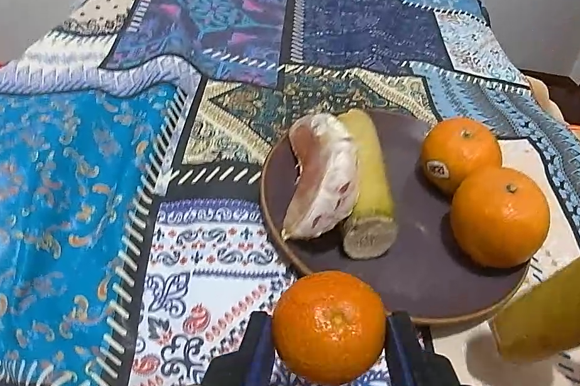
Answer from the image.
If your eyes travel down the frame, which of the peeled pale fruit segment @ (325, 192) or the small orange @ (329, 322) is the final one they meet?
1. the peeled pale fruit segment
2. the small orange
2.

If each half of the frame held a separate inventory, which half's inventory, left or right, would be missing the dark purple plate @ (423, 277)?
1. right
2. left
2.

